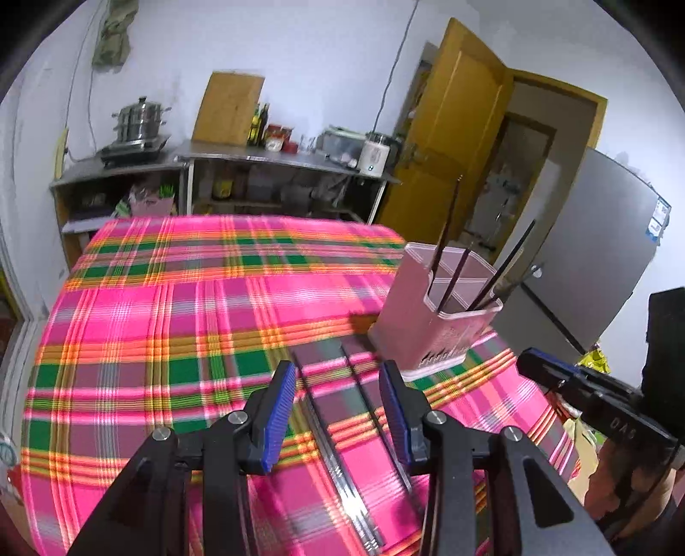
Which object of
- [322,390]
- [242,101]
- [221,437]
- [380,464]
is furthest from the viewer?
[242,101]

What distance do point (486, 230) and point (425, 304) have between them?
13.351ft

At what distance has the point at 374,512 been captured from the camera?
0.598 ft

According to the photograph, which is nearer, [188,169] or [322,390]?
[322,390]

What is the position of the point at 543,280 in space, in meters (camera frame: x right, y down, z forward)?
(0.928, -0.087, 0.936)

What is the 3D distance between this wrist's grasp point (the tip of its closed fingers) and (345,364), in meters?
0.191

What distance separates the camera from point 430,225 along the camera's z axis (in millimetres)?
1882

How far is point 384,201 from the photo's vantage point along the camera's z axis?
158.1 cm

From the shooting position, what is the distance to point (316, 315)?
1.209 ft

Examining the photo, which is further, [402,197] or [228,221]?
[402,197]

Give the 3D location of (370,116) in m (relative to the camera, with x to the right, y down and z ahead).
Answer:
(0.213, -1.241, 1.469)

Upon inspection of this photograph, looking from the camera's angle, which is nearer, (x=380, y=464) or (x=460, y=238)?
(x=380, y=464)

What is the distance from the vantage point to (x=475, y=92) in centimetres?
117.5

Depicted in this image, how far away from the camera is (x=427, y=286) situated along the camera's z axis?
0.881ft

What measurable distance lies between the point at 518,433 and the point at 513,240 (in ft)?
10.709

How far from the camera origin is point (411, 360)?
309 mm

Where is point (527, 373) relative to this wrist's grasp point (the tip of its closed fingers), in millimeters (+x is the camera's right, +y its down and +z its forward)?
(135, 18, 18)

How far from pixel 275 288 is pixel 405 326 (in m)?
0.200

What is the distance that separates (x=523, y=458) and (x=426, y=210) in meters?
1.918

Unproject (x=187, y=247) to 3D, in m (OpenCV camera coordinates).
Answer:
(-0.272, -0.093, 0.409)

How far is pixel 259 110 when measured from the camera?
117.9 centimetres

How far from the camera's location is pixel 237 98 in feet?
3.453

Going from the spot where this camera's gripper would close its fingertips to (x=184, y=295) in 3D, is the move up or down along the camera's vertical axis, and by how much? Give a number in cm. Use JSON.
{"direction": "up", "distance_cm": 4.0}

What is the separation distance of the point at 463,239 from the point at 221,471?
386.0 cm

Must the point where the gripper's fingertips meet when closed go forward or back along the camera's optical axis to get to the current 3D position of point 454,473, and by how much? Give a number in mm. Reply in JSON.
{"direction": "back", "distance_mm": 77}

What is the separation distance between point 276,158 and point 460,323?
3.837 ft

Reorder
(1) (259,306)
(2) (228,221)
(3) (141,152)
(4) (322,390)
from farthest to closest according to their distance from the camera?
(3) (141,152)
(2) (228,221)
(1) (259,306)
(4) (322,390)
